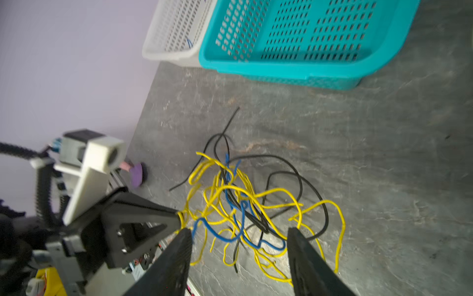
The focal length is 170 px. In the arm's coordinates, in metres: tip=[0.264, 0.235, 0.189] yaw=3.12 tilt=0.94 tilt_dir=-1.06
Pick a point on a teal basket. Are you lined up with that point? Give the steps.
Teal basket: pixel (317, 43)
Where the gripper would land if it went straight down: (308, 212)
Gap right in the picture ≈ 0.047 m
Gap up in the picture ≈ 0.245 m
Picture right, in the arm's axes = (cos(yaw), sin(yaw)) = (cos(3.12), sin(3.12)) = (-1.000, 0.022)
Picture up, in the arm's axes = (-sin(yaw), cos(yaw)) = (-0.022, -1.000)
Move = gap right × picture right + gap up × picture up = 0.047 × (-1.000, 0.022) + 0.245 × (-0.022, -1.000) = (-0.052, -0.244) m
Target = tip + move = (0.264, 0.235) + (-0.052, -0.244) = (0.212, -0.009) m
Length of the move = √((-0.052)² + (-0.244)²) = 0.249 m
Lined up (within 0.02 m)? 0.249 ≥ 0.02, so no
